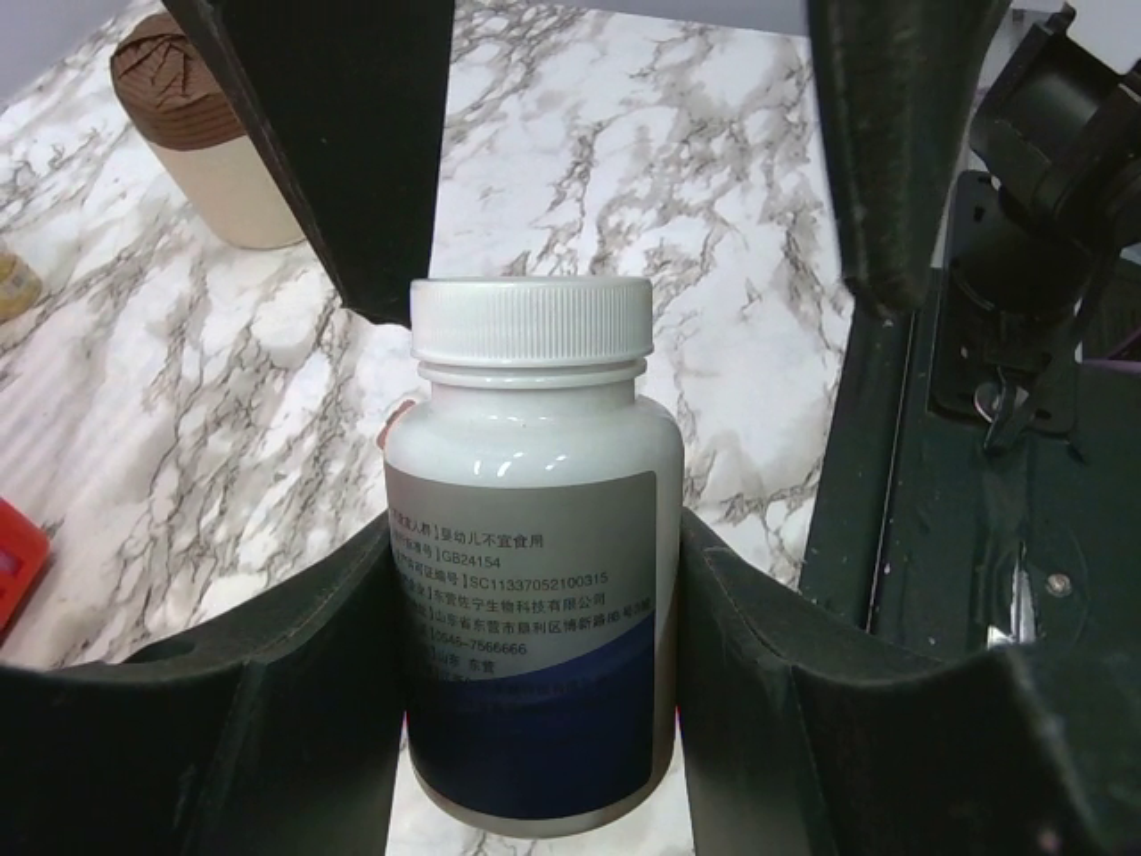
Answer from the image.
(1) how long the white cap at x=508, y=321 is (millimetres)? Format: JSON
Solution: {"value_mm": 36}
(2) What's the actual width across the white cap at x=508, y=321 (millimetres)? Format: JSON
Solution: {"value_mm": 12}
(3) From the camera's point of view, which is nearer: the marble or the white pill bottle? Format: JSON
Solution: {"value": "white pill bottle"}
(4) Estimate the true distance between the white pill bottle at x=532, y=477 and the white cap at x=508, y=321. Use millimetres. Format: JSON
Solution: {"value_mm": 22}
